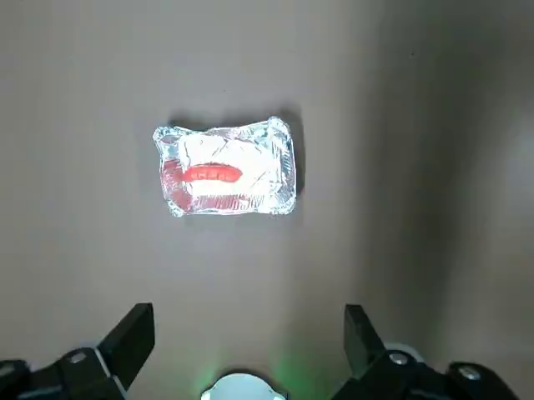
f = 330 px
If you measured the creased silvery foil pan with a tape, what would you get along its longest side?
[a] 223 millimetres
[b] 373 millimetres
a
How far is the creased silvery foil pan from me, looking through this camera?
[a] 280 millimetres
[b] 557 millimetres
b
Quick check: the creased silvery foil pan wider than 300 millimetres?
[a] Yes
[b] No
b
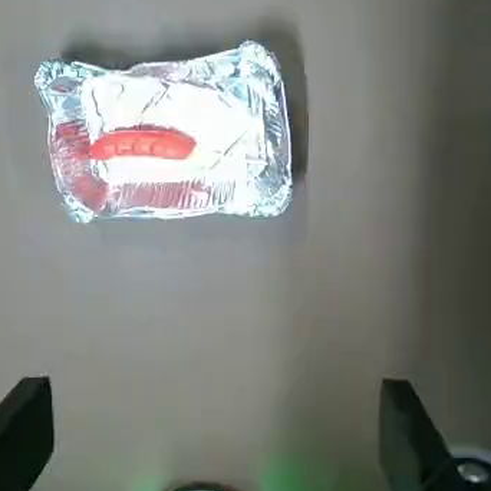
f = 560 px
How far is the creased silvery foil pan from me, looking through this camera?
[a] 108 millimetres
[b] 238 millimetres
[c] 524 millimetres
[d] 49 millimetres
c
